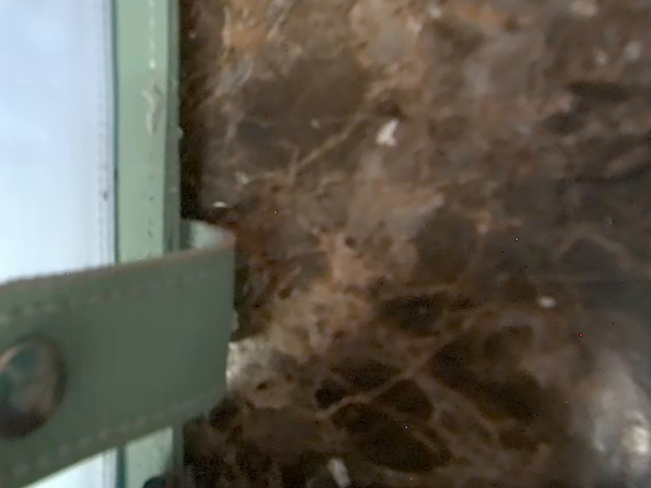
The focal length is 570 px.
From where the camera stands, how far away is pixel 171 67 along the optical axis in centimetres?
8.3

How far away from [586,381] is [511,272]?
0.016m

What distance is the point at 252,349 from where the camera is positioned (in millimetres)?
96

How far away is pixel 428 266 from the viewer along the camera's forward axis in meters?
0.090

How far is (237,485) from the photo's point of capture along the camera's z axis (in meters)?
0.101

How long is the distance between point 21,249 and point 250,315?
41mm

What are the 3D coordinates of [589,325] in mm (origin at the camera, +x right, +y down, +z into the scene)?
(33, 9, 89)

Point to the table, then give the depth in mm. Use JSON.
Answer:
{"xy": [509, 179], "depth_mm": 86}

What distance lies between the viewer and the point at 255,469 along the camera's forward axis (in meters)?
0.100

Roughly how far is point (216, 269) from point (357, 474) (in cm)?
4.0

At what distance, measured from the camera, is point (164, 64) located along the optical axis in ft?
0.269

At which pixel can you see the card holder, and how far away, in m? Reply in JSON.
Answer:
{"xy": [157, 20], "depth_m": 0.081}

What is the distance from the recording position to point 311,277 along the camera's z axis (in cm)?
9.2

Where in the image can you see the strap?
[76, 364]

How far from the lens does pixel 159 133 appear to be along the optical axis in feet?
0.274

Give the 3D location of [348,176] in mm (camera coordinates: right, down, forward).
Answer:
(2, -10, 89)

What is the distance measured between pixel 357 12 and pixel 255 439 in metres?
0.065
